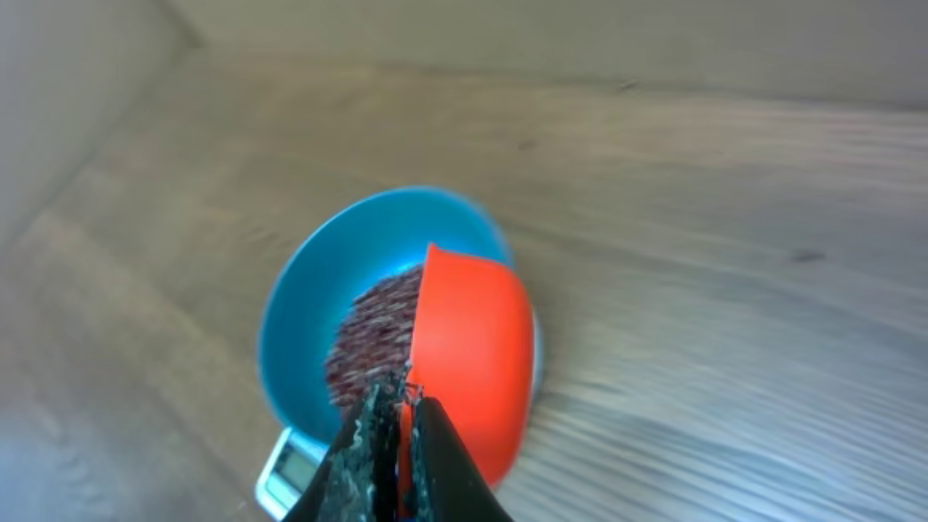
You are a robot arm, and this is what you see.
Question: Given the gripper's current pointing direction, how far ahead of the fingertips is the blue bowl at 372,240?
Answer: Roughly 26.9 cm.

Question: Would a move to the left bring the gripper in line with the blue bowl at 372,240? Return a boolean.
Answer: True

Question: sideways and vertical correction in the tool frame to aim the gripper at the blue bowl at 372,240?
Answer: Left 3.1 cm, down 9.2 cm.

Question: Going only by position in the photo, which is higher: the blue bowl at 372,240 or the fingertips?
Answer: The blue bowl at 372,240.

